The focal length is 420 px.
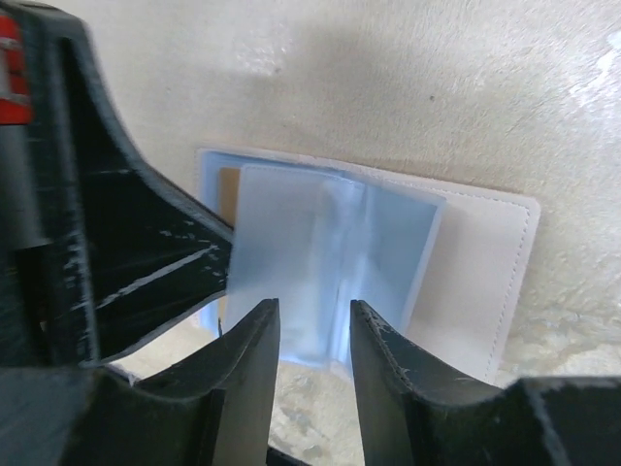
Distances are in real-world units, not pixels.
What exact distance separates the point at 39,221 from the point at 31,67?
0.108 feet

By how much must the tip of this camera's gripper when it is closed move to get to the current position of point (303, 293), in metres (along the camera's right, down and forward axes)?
(-0.004, -0.001, 0.039)

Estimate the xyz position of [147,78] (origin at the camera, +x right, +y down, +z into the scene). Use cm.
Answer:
(-8.3, -7.8, 21.5)

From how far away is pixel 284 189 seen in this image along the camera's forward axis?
0.541 ft

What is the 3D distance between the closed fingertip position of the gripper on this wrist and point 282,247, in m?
0.037

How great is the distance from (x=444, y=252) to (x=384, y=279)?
2.8 centimetres

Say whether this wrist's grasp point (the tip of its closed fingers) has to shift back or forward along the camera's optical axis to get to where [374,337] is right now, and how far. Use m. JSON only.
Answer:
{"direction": "back", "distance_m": 0.045}

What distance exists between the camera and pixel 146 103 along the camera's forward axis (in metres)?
0.219

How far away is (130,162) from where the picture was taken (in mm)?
115

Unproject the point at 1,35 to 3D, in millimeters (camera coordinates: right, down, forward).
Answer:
(-58, -37, 79)

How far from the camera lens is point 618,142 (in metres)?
0.143

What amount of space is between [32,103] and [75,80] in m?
0.014

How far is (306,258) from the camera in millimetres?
181

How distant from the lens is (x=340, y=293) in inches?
7.54

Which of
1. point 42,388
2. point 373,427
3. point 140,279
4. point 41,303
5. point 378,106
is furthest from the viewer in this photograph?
point 378,106

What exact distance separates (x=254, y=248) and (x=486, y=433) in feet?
0.457

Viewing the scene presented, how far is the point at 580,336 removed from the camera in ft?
0.538

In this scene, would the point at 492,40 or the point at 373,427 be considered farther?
the point at 492,40

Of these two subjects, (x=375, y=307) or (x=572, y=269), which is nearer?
(x=572, y=269)

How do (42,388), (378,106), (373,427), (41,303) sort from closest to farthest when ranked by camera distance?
(42,388), (373,427), (41,303), (378,106)

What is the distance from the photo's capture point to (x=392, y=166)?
0.177 meters

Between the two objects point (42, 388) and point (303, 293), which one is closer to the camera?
point (42, 388)

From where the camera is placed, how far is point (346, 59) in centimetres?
17.3

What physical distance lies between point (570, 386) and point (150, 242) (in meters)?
0.132

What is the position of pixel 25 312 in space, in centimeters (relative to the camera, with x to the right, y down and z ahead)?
(-6.9, 1.9, 10.3)

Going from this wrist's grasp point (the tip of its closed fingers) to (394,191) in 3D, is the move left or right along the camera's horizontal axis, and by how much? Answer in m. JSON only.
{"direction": "right", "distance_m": 0.034}

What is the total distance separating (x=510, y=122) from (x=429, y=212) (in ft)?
0.145
